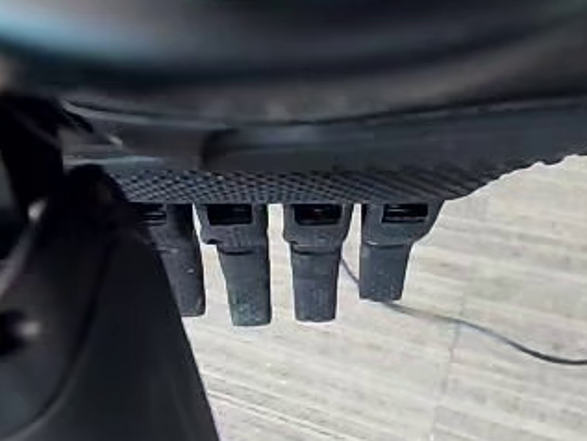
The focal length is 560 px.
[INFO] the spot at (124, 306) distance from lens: 5.9 cm
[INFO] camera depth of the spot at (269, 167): 7.3 cm
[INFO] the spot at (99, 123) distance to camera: 6.1 cm
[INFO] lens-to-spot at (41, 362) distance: 5.0 cm
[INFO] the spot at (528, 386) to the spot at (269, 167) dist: 66.2 cm
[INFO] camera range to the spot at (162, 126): 6.2 cm
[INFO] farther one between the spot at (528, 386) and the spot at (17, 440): the spot at (528, 386)
